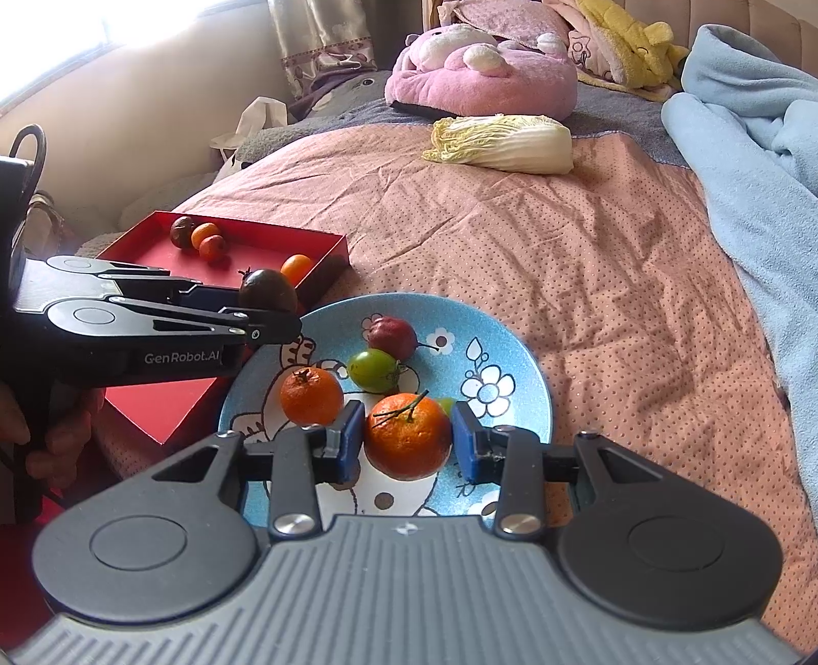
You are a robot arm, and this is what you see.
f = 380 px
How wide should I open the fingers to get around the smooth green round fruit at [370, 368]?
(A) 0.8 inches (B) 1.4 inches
(B) 1.4 inches
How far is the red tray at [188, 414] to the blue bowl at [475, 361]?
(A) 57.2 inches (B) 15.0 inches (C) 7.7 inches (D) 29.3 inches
(C) 7.7 inches
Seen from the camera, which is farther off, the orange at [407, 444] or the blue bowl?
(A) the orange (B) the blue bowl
(B) the blue bowl
